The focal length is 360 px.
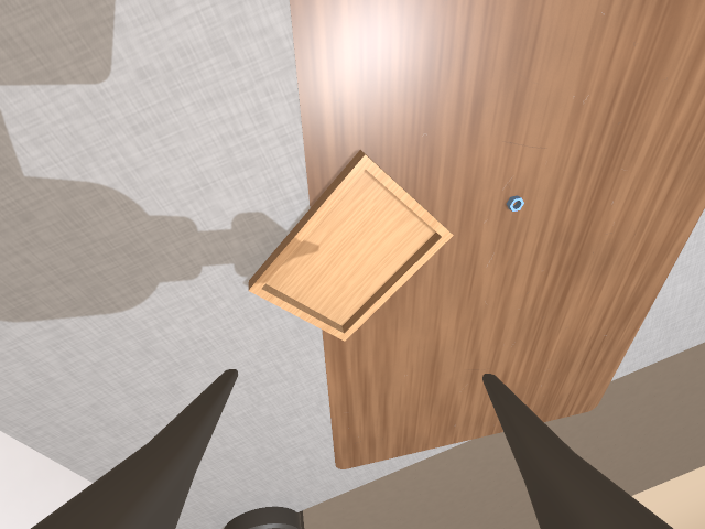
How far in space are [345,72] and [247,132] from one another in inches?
2.45

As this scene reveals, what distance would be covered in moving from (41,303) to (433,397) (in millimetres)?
329

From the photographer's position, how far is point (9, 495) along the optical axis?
340 millimetres

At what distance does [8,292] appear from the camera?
0.216 m

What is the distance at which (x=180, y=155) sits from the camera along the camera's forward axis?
0.644ft

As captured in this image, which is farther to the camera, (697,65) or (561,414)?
(561,414)

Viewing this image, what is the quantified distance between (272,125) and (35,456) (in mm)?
439

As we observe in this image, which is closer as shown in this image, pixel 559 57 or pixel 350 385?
pixel 559 57

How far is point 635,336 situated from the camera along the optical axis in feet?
1.266

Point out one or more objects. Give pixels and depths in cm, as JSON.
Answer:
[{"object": "nut", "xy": [517, 205], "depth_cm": 25.9}, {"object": "tray", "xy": [349, 250], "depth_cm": 24.8}]

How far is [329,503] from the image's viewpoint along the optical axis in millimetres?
2329

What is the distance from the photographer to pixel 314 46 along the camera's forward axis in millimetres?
183

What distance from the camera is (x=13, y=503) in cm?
34.1

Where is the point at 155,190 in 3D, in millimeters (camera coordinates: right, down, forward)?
(-111, -42, 203)

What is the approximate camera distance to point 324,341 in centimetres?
29.1

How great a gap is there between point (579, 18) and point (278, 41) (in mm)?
170

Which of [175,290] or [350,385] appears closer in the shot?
[175,290]

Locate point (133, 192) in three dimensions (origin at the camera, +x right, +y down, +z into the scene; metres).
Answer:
(-0.122, -0.040, 0.201)
